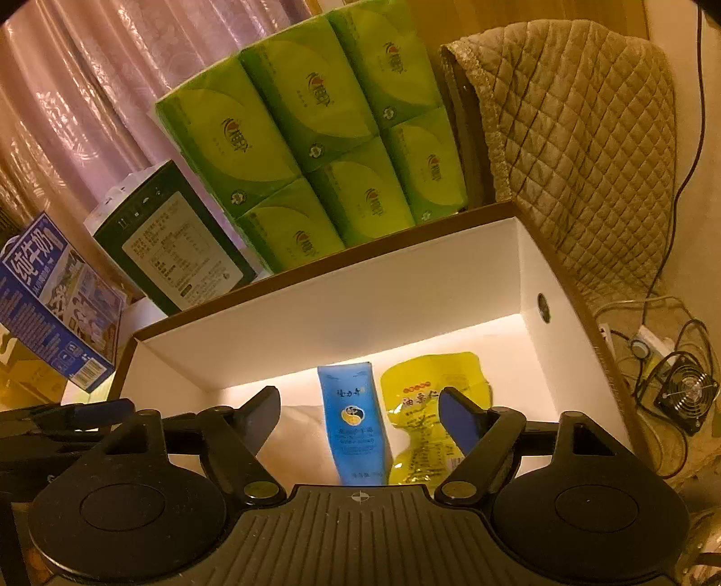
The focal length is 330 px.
**Question:** The surface at (x=622, y=341) and the surface at (x=476, y=500): which one is nearer to the camera? Answer in a sentence.
**Answer:** The surface at (x=476, y=500) is nearer the lens.

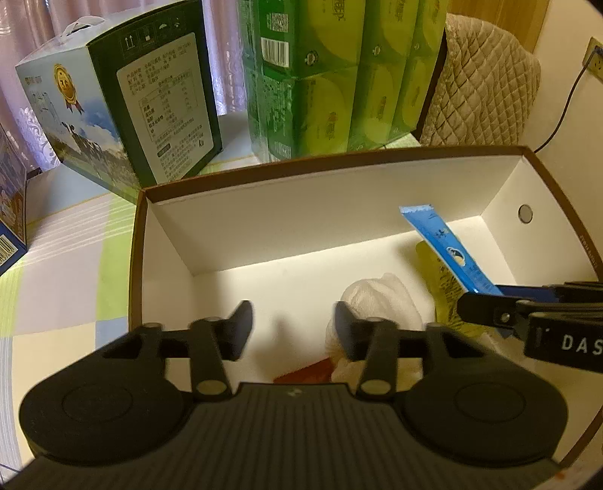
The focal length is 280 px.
**Question:** The surface at (x=332, y=467) and the surface at (x=313, y=95): which one is nearer to the camera? Answer in a sentence.
**Answer:** The surface at (x=332, y=467) is nearer the lens.

